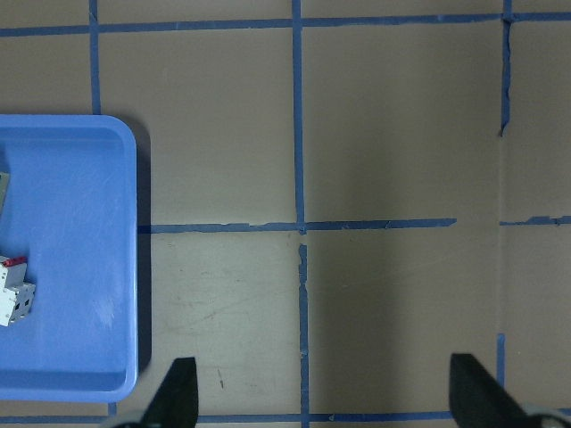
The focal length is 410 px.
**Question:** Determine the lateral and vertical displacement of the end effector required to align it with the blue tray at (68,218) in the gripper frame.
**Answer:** I'd say 10.9 inches left and 0.7 inches up.

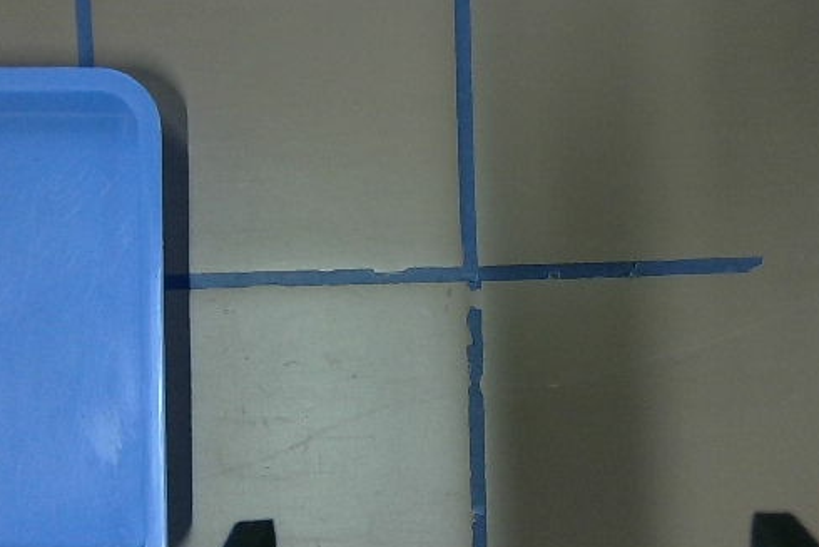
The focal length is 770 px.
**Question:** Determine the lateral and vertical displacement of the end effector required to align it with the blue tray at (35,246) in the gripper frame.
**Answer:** I'd say 10.9 inches left and 1.0 inches up.

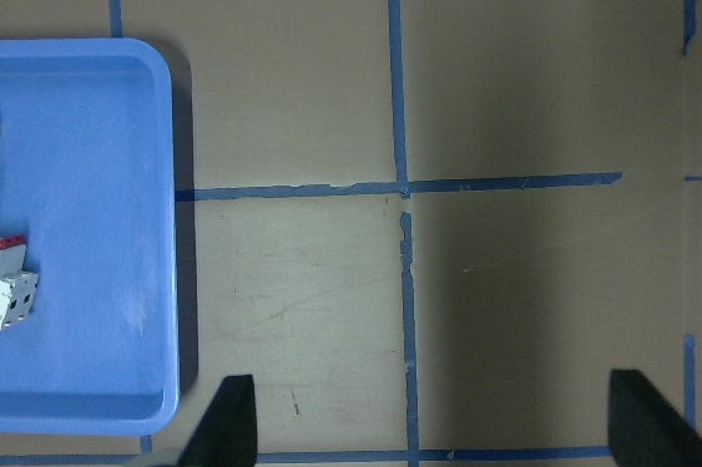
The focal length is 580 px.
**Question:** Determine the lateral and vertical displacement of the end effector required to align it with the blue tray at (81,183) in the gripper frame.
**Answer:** I'd say 10.8 inches left and 0.6 inches up.

